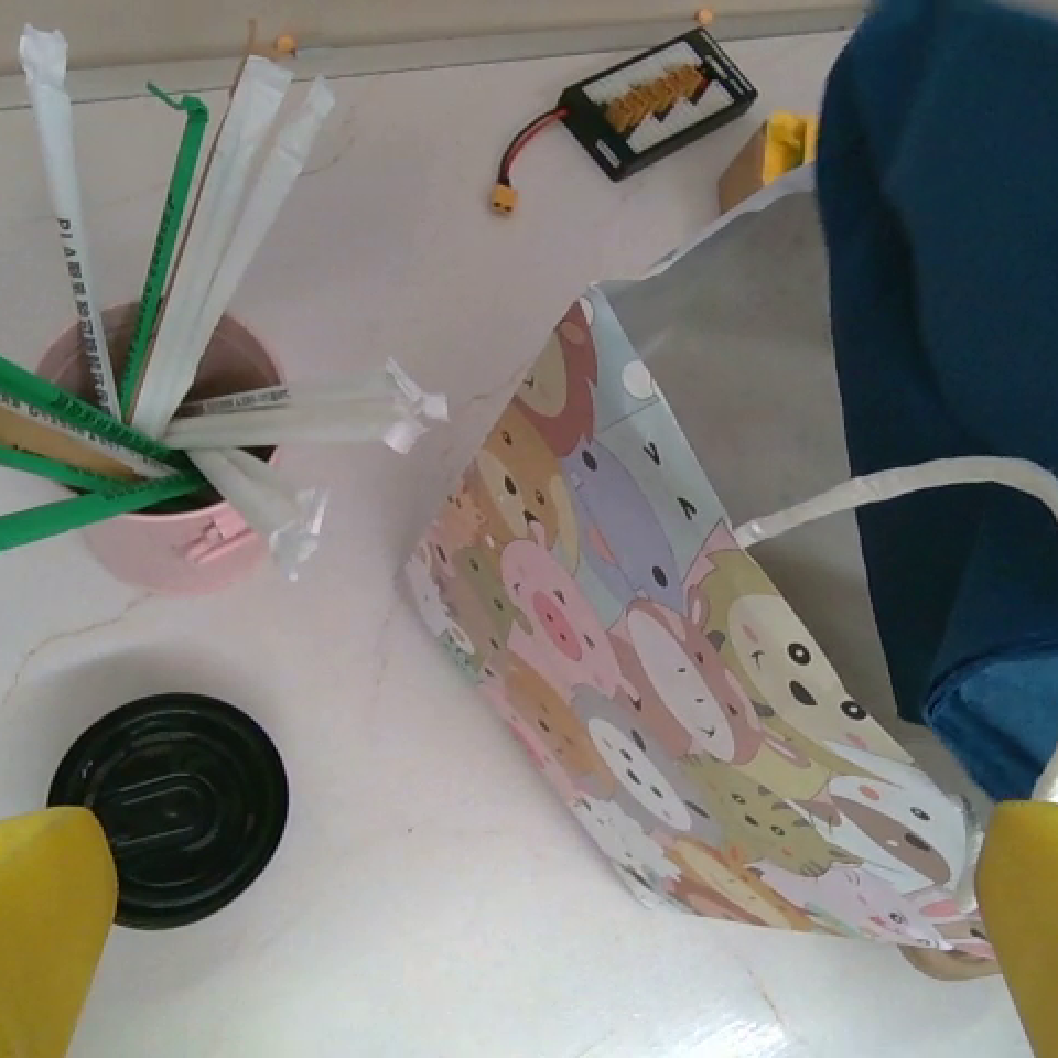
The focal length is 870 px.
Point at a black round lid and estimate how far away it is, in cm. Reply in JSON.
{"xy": [181, 781], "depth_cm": 36.2}
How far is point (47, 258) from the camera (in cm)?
44.4
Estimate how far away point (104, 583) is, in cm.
40.2
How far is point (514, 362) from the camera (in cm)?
50.7
